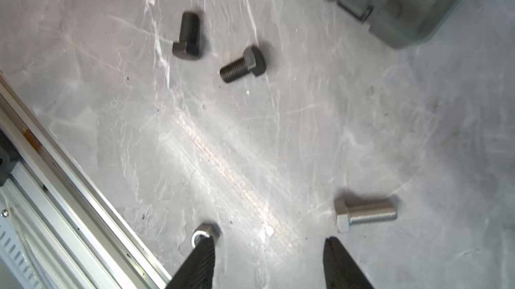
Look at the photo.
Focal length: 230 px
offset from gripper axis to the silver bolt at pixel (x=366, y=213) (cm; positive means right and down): 8.4, 6.6
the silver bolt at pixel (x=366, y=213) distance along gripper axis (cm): 7.6
